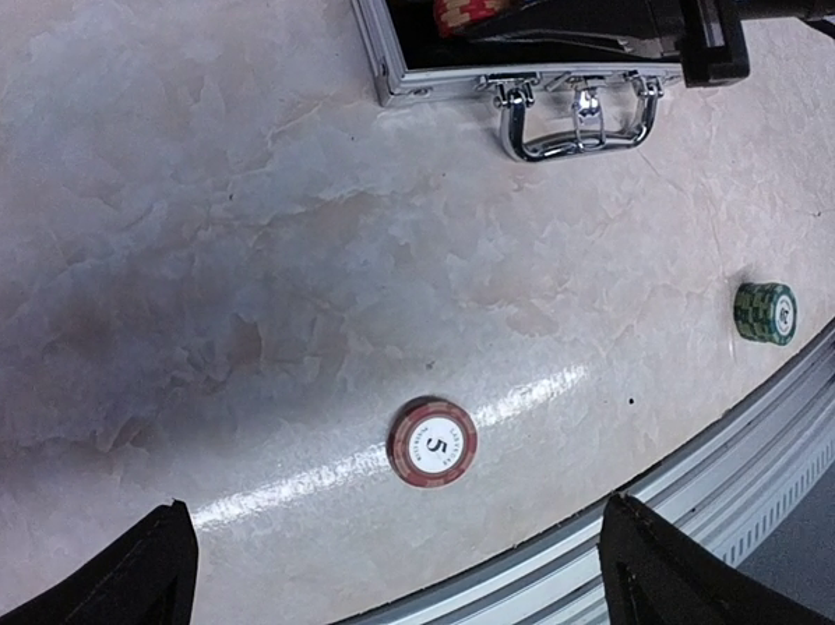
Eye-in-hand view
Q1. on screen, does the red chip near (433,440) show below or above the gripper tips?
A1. above

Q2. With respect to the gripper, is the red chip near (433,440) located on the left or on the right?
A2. right

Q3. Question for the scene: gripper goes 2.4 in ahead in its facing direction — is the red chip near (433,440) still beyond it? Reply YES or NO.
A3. YES

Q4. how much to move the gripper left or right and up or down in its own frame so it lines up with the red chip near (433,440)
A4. right by 0.7 in, then down by 2.5 in

